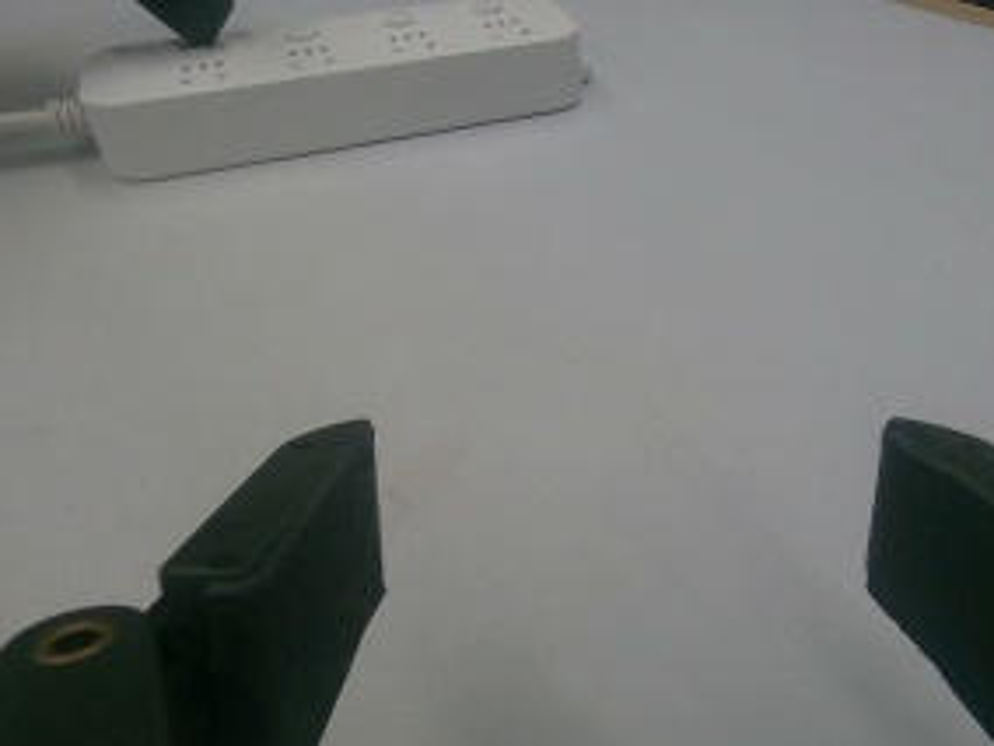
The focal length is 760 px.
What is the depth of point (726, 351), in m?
0.224
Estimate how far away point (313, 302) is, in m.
0.243
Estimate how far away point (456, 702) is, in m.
0.150
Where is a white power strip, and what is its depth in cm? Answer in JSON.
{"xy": [351, 78], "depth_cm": 30.2}
